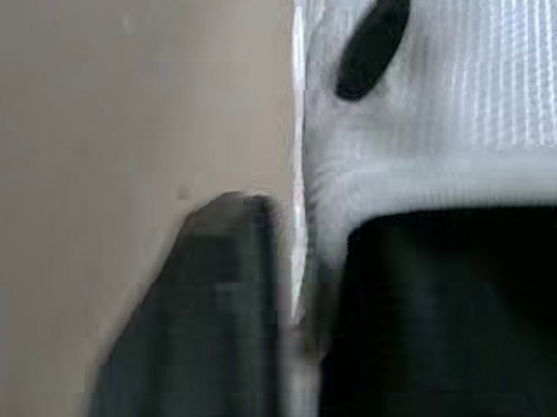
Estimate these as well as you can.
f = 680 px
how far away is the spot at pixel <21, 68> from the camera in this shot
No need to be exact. roughly 0.15 m
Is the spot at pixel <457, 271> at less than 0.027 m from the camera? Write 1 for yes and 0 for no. 0
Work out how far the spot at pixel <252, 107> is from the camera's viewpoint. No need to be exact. roughly 0.15 m
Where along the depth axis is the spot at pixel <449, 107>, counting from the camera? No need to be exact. roughly 0.07 m
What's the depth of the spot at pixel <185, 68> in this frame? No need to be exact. roughly 0.15 m
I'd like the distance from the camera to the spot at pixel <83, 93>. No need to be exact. roughly 0.14 m
